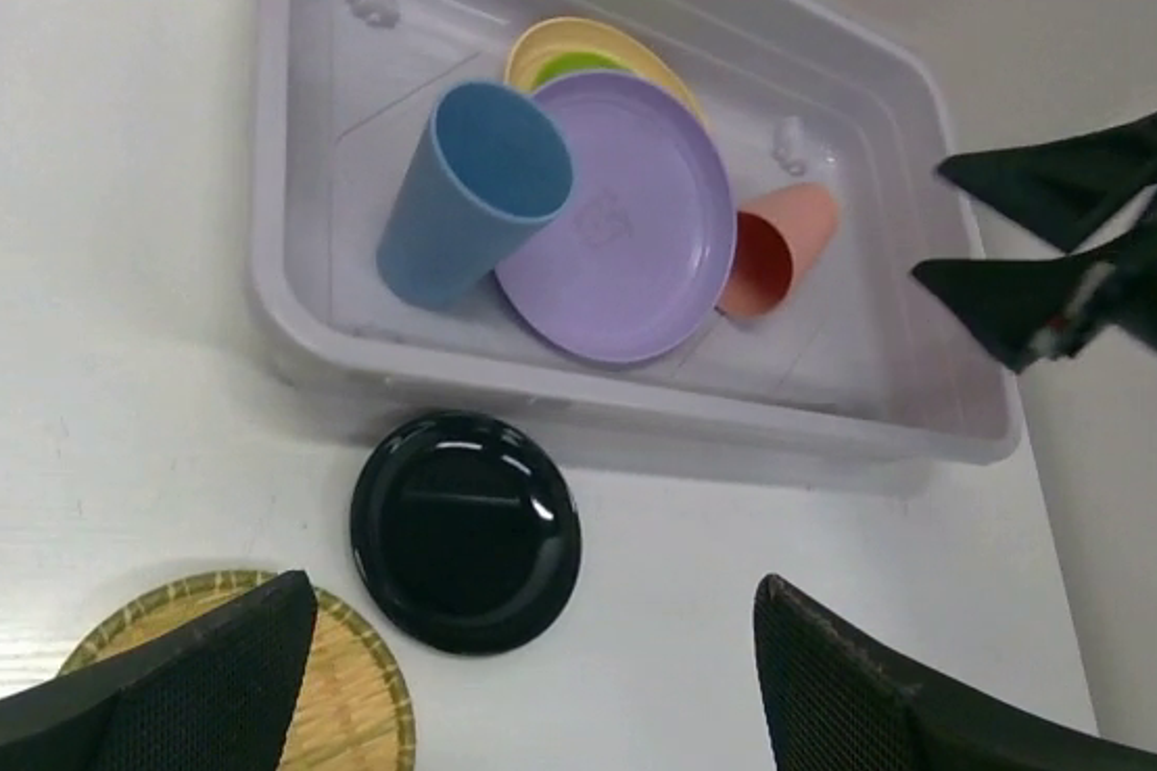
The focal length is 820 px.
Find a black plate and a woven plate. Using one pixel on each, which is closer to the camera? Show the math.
Black plate: at (466, 531), depth ≈ 49.9 cm
Woven plate: at (343, 759), depth ≈ 42.8 cm
Compare the depths: 42.8 < 49.9
Closer to the camera: woven plate
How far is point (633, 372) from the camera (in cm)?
61.0
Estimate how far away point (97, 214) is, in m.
0.45
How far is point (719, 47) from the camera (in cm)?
69.7
